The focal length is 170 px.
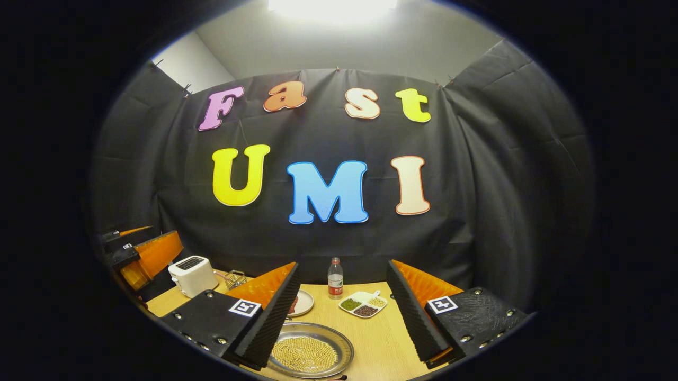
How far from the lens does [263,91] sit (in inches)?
27.14

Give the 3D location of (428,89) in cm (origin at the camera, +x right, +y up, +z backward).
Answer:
(52.7, 71.5, -72.7)

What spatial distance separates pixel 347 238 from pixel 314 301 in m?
0.346

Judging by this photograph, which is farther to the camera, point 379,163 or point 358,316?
point 379,163

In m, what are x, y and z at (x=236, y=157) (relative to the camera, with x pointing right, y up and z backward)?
(-0.493, 0.197, -0.684)

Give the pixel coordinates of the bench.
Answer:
(378, 344)

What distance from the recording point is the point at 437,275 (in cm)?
69.0

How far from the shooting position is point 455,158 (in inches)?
27.39

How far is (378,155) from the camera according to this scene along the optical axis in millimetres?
714

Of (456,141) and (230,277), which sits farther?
(456,141)

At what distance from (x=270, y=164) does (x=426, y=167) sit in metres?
0.711

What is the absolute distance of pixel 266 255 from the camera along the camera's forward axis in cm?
69.5

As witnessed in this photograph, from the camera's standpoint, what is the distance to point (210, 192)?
2.183ft

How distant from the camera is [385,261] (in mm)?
714

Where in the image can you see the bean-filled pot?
[310, 355]

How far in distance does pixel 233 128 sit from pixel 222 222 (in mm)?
534

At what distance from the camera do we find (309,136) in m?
0.700

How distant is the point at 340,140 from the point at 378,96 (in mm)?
359
